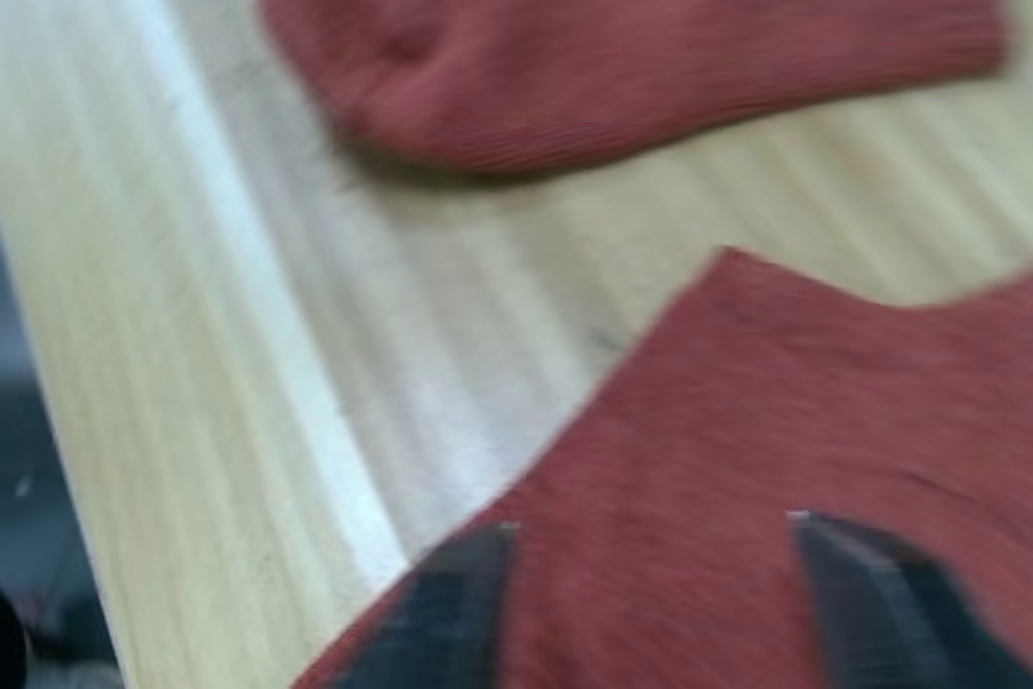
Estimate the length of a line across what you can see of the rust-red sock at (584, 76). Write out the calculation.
Actual size: about 14.9 cm
Edges: (302, 76), (971, 76)
Size in the image = 971 - 302 = 669 px
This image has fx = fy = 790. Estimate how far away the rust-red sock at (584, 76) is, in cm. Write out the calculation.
Distance from the camera = focal length * actual size / size in the image = 790 * 14.9 / 669 = 17.6 cm
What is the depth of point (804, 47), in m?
0.175
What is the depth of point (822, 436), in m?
0.141
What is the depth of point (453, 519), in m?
0.145
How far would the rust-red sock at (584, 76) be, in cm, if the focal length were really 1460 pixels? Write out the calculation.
Distance from the camera = focal length * actual size / size in the image = 1460 * 14.9 / 669 = 32.5 cm
